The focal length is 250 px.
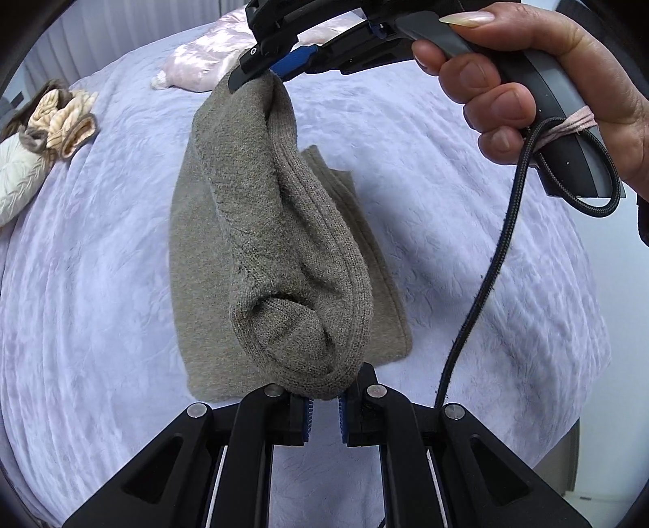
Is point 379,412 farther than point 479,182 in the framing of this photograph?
No

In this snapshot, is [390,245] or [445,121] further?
[445,121]

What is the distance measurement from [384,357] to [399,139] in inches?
13.15

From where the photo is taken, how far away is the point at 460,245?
11.78 inches

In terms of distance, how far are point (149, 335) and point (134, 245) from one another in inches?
5.16

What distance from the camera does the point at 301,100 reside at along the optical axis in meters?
0.37

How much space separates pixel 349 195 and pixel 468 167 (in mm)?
234

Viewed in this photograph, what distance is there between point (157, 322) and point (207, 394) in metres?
0.10

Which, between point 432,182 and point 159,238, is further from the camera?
point 432,182

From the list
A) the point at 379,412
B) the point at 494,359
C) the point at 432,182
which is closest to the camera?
the point at 379,412

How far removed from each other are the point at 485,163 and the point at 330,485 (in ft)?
1.78

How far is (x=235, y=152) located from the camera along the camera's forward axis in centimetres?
10.0

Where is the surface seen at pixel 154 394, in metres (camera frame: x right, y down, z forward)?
(-0.194, 0.131, 0.209)

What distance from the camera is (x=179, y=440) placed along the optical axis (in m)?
0.05

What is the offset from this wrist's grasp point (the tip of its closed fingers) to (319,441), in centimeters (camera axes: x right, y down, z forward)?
(-0.8, 13.0, 8.3)

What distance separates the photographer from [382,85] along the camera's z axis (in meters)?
0.42

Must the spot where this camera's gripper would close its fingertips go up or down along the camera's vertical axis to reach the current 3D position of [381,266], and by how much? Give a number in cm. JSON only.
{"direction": "up", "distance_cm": 4.7}

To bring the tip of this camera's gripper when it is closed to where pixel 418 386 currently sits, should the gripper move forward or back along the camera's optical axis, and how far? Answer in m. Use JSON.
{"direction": "forward", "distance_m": 0.108}

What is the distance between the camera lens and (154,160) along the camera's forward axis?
1.029ft

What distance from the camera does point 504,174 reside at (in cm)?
36.2

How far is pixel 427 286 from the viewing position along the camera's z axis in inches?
10.92

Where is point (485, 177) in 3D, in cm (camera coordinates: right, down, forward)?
(27.5, -17.4, 34.7)

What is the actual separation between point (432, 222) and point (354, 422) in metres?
0.30

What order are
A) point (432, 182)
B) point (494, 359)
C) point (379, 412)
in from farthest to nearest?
point (432, 182) > point (494, 359) > point (379, 412)

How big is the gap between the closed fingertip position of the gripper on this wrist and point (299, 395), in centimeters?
5.0

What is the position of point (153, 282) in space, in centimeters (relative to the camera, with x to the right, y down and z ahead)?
(-21.4, 0.6, 25.4)

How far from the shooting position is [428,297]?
0.27m
